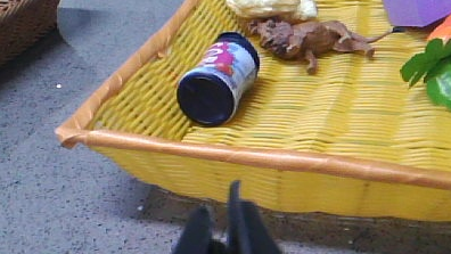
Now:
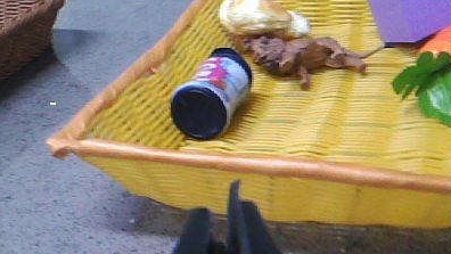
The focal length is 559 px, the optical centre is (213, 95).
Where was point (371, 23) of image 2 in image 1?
[379, 5]
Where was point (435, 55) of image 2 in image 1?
[444, 42]
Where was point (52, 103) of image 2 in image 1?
[59, 85]
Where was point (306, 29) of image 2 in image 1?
[313, 11]
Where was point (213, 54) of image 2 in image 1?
[219, 38]
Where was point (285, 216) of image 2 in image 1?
[292, 208]
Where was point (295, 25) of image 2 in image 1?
[302, 8]
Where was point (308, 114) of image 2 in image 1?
[315, 100]
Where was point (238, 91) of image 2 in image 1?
[245, 77]
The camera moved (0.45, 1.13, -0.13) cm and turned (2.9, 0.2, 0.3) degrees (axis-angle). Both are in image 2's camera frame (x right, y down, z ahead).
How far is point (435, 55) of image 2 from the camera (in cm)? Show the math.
In image 1: (444, 42)
Lens distortion: small
Without the rotation = (444, 42) rotated by (-2.9, -0.2, -0.3) degrees = (441, 69)
Shift in y = 69 - 55 = 14 px
Pixels from centre = 69 - 95 = -26 px
Depth = (focal length × move down - pixels from centre × move ahead) / shift = (559 × 1.13 - (-26) × (-0.13)) / 14 = (631.67 - 3.38) / 14 = 628.29 / 14 = 44.9 cm
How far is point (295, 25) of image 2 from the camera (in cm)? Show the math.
In image 1: (302, 8)
Lens distortion: small
Without the rotation = (302, 8) rotated by (-2.9, -0.2, -0.3) degrees = (299, 36)
Shift in y = 36 - 25 = 11 px
Pixels from centre = 36 - 95 = -59 px
Depth = (focal length × move down - pixels from centre × move ahead) / shift = (559 × 1.13 - (-59) × (-0.13)) / 11 = (631.67 - 7.67) / 11 = 624 / 11 = 56.7 cm
